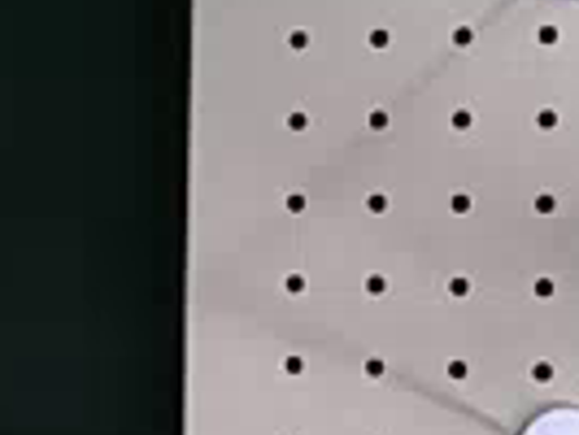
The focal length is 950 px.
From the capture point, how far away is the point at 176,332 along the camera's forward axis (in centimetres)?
36.3

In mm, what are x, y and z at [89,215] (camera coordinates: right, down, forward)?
(-78, -1, 371)

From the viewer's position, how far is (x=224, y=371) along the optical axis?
0.337 meters

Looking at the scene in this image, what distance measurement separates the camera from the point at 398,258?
328 mm

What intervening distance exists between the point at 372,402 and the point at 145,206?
11.6cm

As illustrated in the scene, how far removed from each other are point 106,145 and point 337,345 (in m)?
0.121

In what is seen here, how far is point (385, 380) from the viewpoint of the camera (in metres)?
0.327

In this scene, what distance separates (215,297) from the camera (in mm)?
339

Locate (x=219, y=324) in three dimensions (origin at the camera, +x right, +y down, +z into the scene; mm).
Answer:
(-25, 39, 338)

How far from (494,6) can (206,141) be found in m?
0.111

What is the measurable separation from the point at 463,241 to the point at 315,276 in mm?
53

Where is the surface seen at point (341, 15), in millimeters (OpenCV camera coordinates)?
(19, -71, 335)

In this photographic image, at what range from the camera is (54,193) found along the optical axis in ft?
1.226

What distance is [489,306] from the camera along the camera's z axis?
0.322 meters

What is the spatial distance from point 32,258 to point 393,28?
166 millimetres

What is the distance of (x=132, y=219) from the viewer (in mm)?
368

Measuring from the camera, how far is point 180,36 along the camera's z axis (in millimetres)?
368

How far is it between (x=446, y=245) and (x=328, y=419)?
7.4cm
